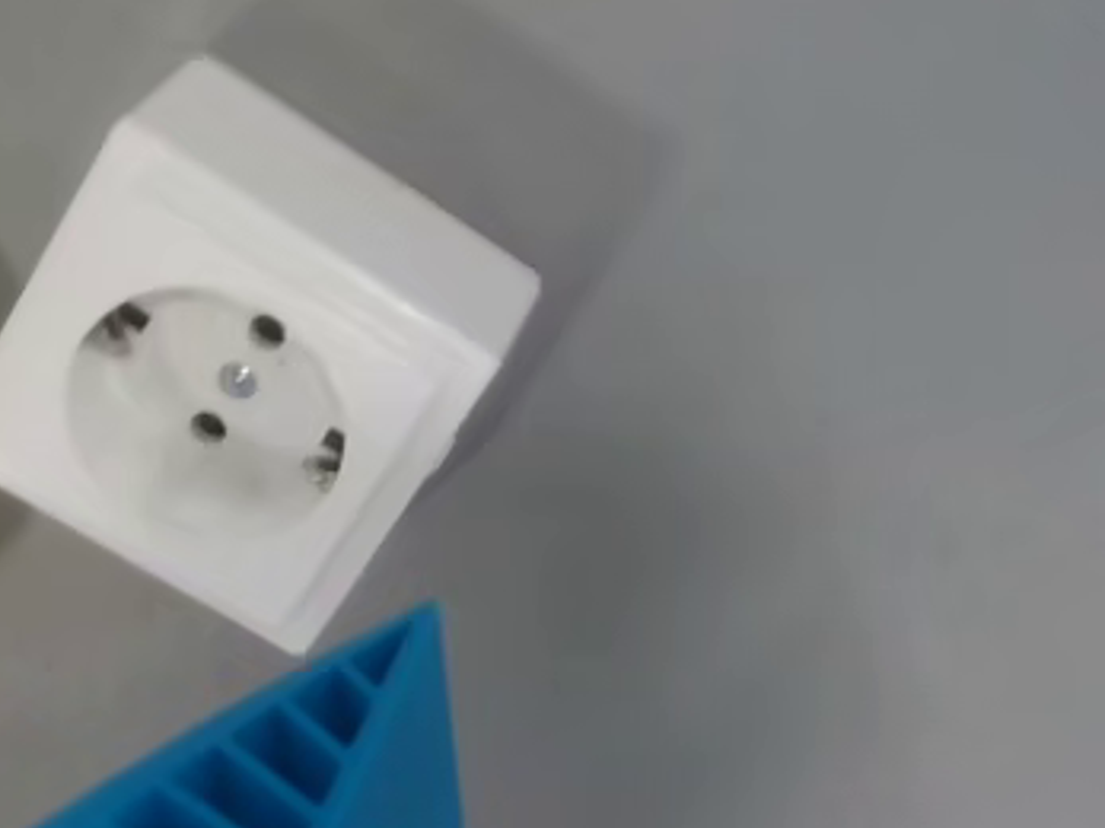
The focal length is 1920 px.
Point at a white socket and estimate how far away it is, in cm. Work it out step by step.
Position in the image: (253, 335)
Edges: (128, 560), (359, 156)
Apparent span = sqrt((359 - 128)^2 + (560 - 156)^2) = 465 px
Real span ≈ 7.4 cm
Distance = focal length * real span / apparent span = 1920 * 7.4 / 465 = 30.6 cm
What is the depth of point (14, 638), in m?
0.353
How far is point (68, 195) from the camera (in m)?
0.317
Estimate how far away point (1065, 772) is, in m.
0.369
